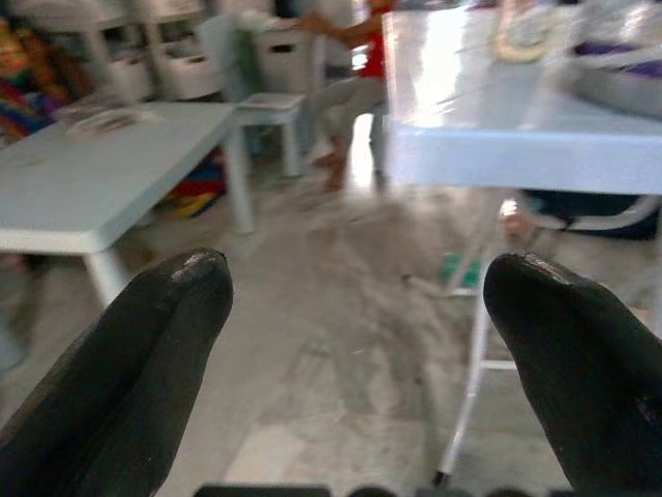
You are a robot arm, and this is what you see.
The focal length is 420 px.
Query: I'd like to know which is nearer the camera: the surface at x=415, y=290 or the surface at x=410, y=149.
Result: the surface at x=410, y=149
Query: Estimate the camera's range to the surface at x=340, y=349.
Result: 1046 mm
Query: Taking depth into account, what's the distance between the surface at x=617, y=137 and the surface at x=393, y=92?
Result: 185 mm
